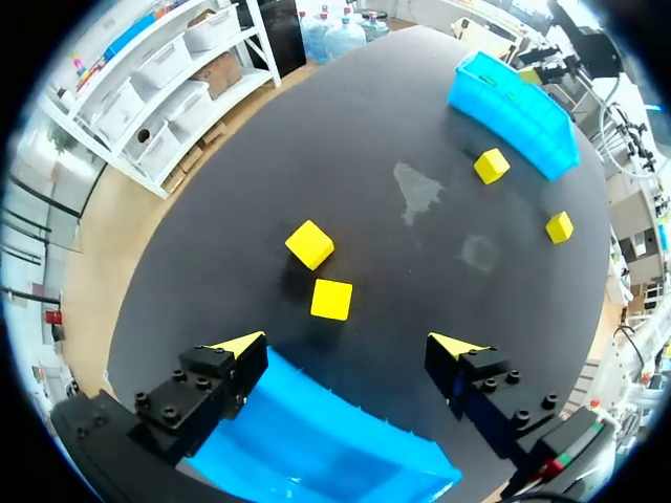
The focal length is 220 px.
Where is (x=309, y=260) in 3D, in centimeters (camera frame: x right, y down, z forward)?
(-3.0, 0.4, 18.4)

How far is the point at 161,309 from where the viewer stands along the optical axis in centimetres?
20.3

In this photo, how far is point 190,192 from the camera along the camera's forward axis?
23.3 centimetres

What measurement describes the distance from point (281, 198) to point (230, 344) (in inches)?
6.91

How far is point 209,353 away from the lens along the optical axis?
6.8 cm

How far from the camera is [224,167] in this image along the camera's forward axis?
0.782 ft

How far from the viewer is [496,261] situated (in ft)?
0.68

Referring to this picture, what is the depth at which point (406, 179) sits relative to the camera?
8.97 inches

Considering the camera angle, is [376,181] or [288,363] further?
[376,181]

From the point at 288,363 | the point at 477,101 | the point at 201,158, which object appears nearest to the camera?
the point at 288,363

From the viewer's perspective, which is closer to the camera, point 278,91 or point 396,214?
point 396,214

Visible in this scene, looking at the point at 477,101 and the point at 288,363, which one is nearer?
the point at 288,363

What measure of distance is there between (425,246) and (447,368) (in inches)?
5.87

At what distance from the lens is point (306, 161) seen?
0.23 meters

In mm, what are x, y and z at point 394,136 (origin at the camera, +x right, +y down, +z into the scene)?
(61, -148, 241)

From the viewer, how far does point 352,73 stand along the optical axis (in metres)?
0.27

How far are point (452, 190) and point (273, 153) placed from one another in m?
0.22

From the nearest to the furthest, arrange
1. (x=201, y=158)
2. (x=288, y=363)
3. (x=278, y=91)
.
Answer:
(x=288, y=363) < (x=201, y=158) < (x=278, y=91)

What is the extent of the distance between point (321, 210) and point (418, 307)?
137mm

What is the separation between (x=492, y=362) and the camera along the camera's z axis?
0.06 meters

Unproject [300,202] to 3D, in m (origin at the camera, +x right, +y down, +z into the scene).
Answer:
(-0.048, -0.056, 0.224)

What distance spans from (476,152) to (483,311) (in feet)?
0.68

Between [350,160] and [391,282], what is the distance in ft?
0.46
